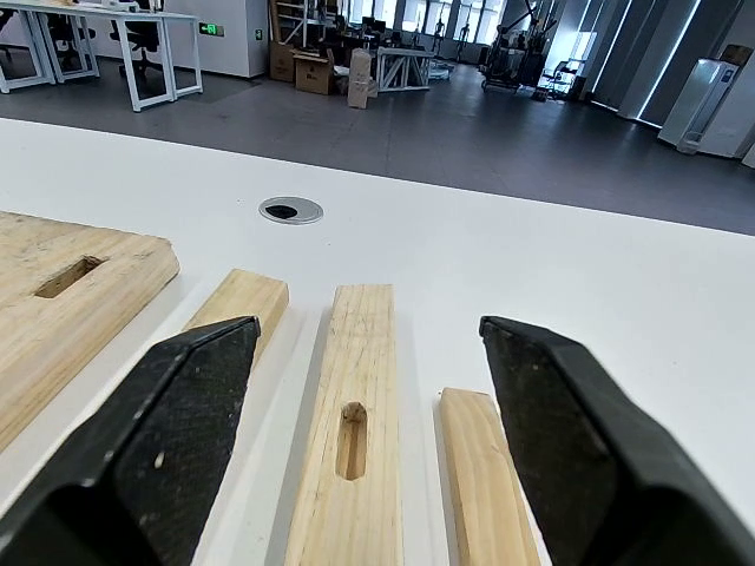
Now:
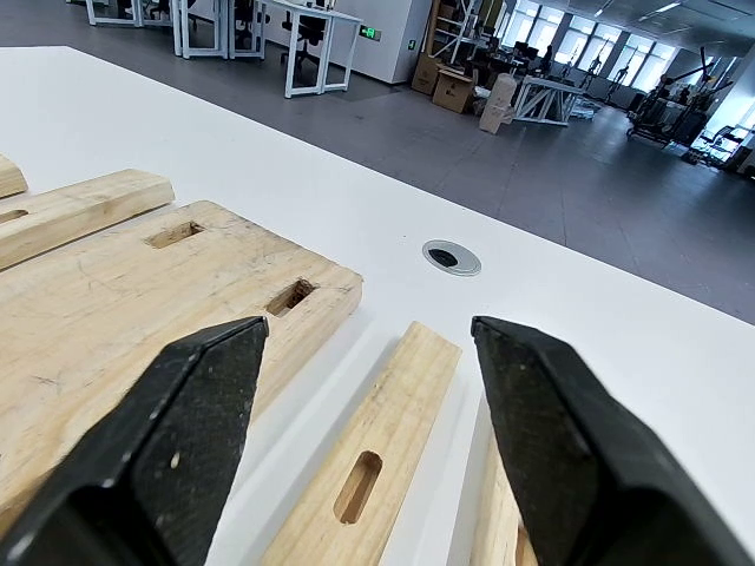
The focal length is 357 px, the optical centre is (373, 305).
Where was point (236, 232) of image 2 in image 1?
[3, 229]
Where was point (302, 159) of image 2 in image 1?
[113, 150]
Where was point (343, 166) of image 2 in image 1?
[165, 149]
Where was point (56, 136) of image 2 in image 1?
out of view
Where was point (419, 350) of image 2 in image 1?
[235, 293]
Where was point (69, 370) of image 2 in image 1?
out of view
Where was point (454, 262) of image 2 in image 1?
[294, 213]
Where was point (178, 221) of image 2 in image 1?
out of view
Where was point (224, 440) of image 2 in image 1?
on the gripper
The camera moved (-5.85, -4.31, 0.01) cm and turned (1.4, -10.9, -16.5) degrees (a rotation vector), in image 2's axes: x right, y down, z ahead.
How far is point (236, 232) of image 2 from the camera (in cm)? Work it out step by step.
Match in image 1: (3, 229)
Lens distortion: small
Corrected for the turn = (3, 229) rotated by (-1.4, 10.9, 16.5) degrees = (151, 171)
Parallax in x = 151 - 236 = -85 px
Pixels from centre = 151 - 373 = -222 px
Depth = (focal length * move right - pixels from centre * move ahead) / parallax = (357 * (-5.85) - (-222) * 0.01) / (-85) = (-2088.45 - (-2.22)) / (-85) = -2086.23 / (-85) = 24.5 cm
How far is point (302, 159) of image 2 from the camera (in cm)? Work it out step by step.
Match in image 1: (113, 150)
Lens distortion: small
Corrected for the turn = (113, 150) rotated by (-1.4, 10.9, 16.5) degrees = (252, 123)
Parallax in x = 252 - 302 = -50 px
Pixels from centre = 252 - 373 = -121 px
Depth = (focal length * move right - pixels from centre * move ahead) / parallax = (357 * (-5.85) - (-121) * 0.01) / (-50) = (-2088.45 - (-1.21)) / (-50) = -2087.24 / (-50) = 41.7 cm
